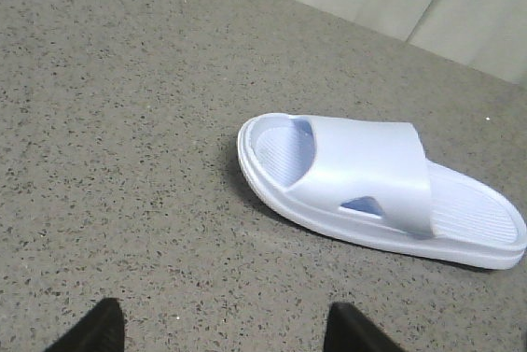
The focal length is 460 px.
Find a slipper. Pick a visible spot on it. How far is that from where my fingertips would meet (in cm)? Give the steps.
Where the fingertips would meet: pixel (227, 332), depth: about 11.6 cm
Slipper: pixel (357, 182), depth: about 29.6 cm
Ahead = object depth - fingertip depth = 29.6 - 11.6 = 18.0 cm
Right of the fingertips: about 8.3 cm
Down from the fingertips: about -4.5 cm
Straight-line distance = sqrt(ahead^2 + right^2 + down^2) = sqrt(18.0^2 + 8.3^2 + (-4.5)^2) = 20.3 cm
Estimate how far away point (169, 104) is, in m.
0.347
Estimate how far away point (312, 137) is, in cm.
32.4
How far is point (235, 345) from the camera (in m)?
0.248
